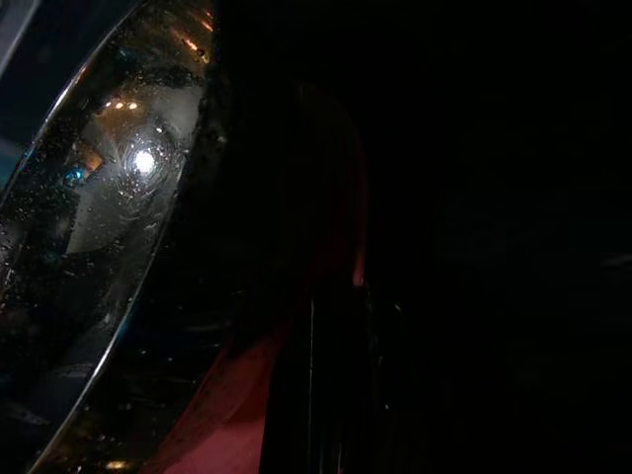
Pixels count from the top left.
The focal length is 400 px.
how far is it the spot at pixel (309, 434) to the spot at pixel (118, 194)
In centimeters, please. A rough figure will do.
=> Close to 16cm.
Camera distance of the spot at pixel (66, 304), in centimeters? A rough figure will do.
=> Its depth is about 19cm.
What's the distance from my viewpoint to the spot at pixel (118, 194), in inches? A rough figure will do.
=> 7in.
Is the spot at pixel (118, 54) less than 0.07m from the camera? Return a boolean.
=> false
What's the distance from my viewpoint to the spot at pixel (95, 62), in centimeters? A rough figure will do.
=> 18cm, roughly.
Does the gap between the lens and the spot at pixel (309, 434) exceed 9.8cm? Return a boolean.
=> false
